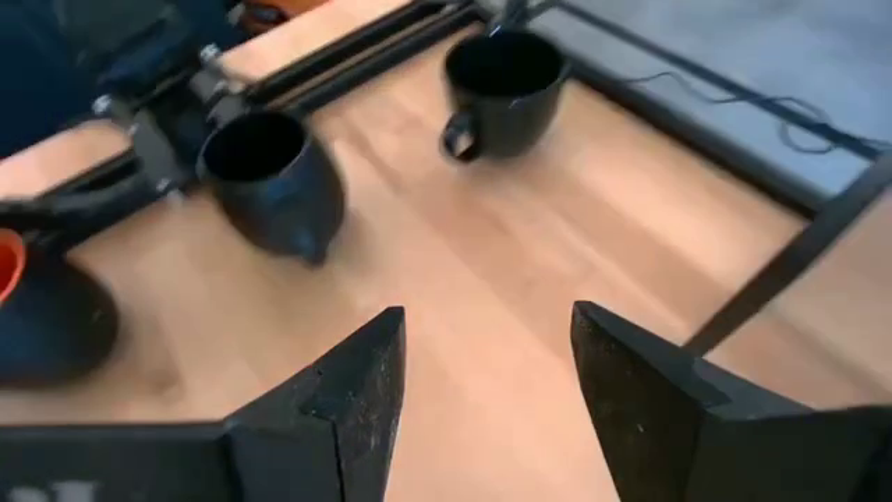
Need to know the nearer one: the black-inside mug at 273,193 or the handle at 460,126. The black-inside mug.
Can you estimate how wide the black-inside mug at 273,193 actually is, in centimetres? 8.9 cm.
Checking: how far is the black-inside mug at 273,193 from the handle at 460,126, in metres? 0.169 m.
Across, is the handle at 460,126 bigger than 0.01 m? Yes.
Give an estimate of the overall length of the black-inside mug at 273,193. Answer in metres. 0.130 m.
